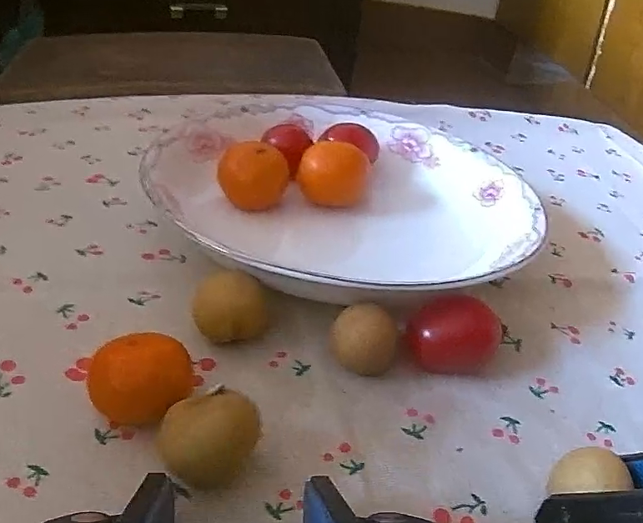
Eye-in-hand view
the flowered white plate near (370, 233) depth estimate - 295 millimetres
the flowered white plate near (370, 233) → the brown round fruit near (209, 438) length - 157 millimetres
3D dist the spot at pixel (581, 115) to the red tomato near (454, 334) - 1100 millimetres
the brown round fruit near (209, 438) z distance from camera - 160 millimetres
distance camera to the red tomato near (454, 334) - 219 millimetres
the orange near (138, 377) range from camera - 174 millimetres
depth of the spot at pixel (158, 393) - 175 millimetres
